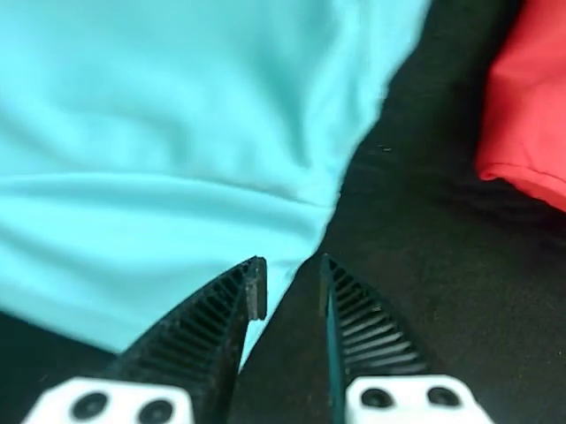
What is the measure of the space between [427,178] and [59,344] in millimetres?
182

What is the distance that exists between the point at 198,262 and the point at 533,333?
0.547ft

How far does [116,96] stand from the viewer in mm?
165

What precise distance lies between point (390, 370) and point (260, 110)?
115mm

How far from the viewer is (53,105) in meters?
0.163

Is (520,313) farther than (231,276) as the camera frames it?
Yes

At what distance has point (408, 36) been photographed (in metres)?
0.162

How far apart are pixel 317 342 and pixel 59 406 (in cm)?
13.5

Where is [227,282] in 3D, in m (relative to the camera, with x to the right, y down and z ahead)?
(-0.015, 0.022, 0.119)

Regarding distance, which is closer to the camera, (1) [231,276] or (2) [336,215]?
(1) [231,276]

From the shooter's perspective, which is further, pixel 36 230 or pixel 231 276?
pixel 36 230

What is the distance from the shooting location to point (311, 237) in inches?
7.05

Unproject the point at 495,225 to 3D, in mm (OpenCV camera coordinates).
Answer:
(99, 9, 185)

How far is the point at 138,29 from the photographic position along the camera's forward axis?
0.158 m

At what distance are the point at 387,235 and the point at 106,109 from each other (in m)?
0.132

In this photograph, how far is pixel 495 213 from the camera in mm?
184

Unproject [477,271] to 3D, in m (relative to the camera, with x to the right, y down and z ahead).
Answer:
(0.093, 0.030, 0.189)

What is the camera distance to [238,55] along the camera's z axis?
16.1 cm

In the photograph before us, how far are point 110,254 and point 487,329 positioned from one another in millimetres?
181

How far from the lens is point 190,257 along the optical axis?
0.178 meters

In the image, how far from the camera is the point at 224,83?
0.164 metres
